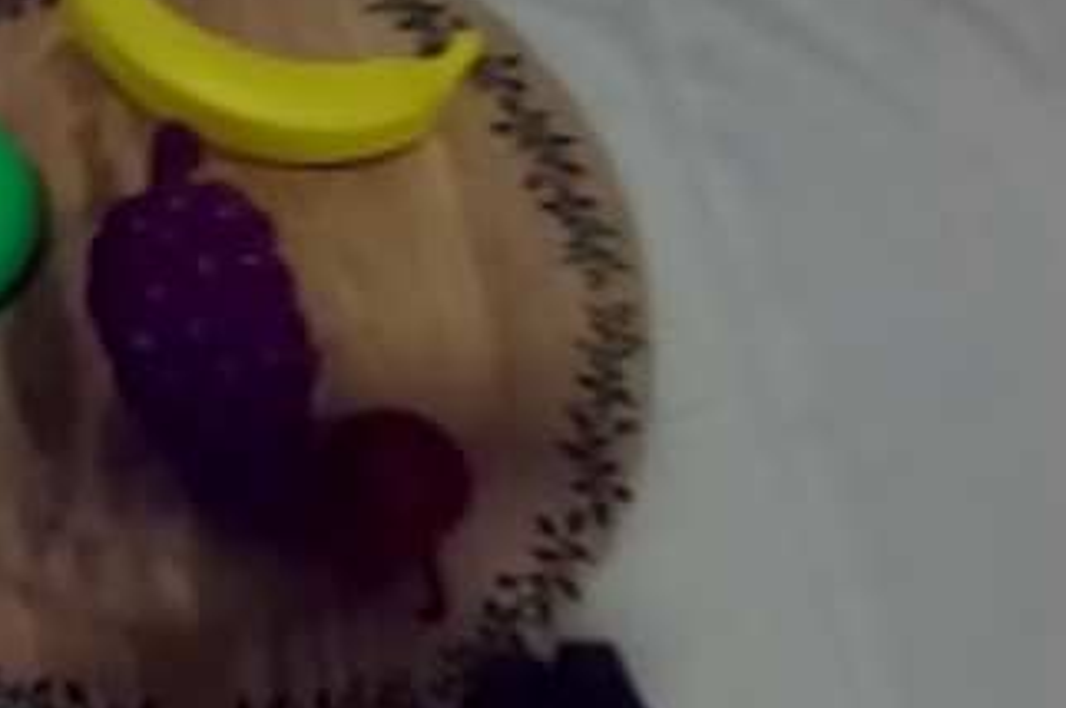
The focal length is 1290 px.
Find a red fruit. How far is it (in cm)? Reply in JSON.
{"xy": [388, 481], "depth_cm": 36.3}
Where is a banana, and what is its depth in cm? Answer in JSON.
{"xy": [279, 110], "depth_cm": 38.8}
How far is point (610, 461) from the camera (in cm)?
41.4
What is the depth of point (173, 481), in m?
0.381
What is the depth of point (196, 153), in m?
0.399
